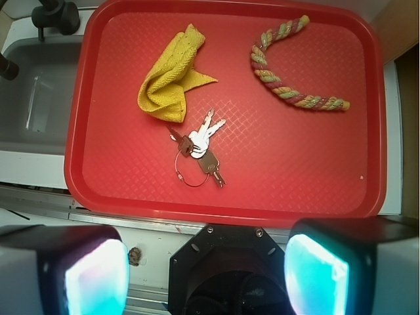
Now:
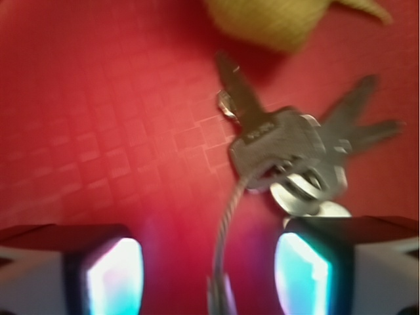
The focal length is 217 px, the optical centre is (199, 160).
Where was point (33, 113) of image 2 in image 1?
[128, 158]
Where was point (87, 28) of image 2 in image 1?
[130, 131]
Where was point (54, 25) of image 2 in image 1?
[120, 133]
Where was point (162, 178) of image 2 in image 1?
[165, 161]
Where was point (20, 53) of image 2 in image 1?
[115, 145]
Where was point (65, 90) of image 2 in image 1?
[133, 150]
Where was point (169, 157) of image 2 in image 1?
[165, 156]
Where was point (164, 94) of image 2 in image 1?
[157, 141]
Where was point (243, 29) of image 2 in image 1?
[168, 120]
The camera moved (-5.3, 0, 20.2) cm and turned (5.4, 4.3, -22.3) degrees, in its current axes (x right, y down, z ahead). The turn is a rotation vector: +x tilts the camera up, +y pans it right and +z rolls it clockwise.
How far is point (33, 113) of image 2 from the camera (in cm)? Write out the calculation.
Same point in image 1: (128, 158)
Lens distortion: too large to triangulate
Depth by eye ≈ 6.8 cm
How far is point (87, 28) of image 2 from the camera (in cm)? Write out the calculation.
Same point in image 1: (130, 131)
Lens distortion: too large to triangulate
Depth by eye ≈ 7.5 cm
